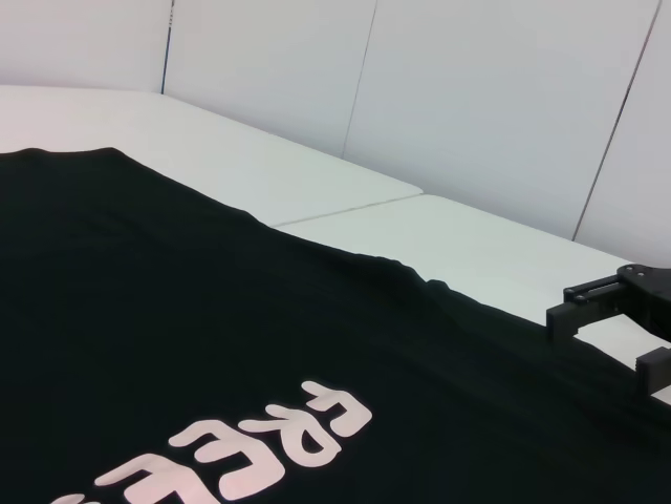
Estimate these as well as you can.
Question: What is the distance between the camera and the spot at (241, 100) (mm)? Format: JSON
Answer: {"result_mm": 1067}

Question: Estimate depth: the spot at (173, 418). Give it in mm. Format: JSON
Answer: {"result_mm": 314}

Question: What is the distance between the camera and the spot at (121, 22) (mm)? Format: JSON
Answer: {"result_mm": 1036}

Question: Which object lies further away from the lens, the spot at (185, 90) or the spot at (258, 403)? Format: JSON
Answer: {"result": "spot at (185, 90)"}

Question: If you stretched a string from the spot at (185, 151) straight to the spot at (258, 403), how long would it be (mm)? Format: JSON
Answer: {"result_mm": 534}

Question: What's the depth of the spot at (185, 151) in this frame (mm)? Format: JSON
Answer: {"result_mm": 809}

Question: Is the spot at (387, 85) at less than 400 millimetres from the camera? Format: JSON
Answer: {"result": false}

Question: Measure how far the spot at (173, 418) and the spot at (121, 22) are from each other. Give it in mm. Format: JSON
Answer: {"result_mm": 892}

